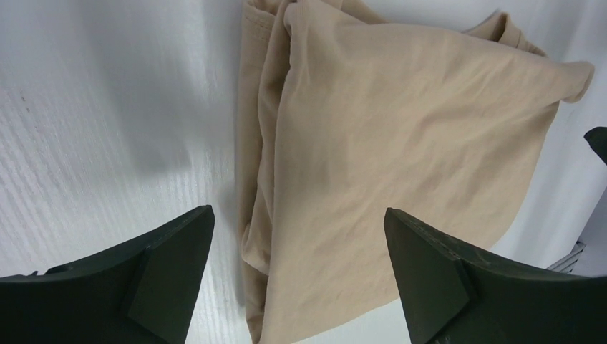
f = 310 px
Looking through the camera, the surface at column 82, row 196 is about 146 millimeters away.
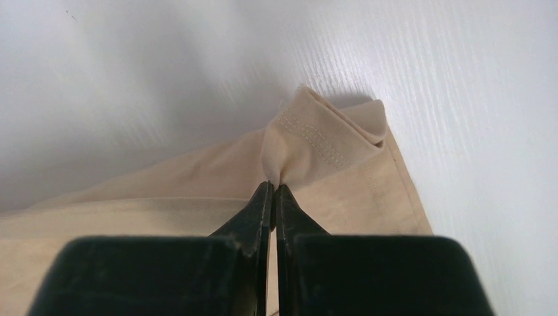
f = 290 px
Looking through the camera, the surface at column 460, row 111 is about 210 millimeters away.
